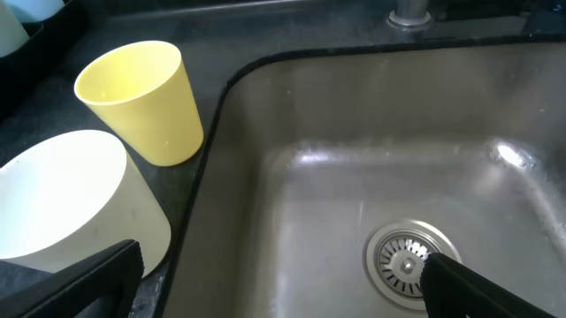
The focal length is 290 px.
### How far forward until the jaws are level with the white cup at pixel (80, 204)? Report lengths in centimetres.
3.8 cm

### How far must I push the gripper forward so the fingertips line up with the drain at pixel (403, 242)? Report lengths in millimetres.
218 mm

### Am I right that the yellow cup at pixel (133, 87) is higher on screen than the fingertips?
yes

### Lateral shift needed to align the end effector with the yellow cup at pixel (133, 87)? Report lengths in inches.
left by 5.1 in

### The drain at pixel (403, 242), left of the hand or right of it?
right

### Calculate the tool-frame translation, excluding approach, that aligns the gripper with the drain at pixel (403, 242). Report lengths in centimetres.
right by 15.9 cm, down by 20.4 cm

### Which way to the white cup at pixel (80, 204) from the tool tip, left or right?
left

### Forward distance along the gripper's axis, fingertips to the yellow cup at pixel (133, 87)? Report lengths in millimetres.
170 mm

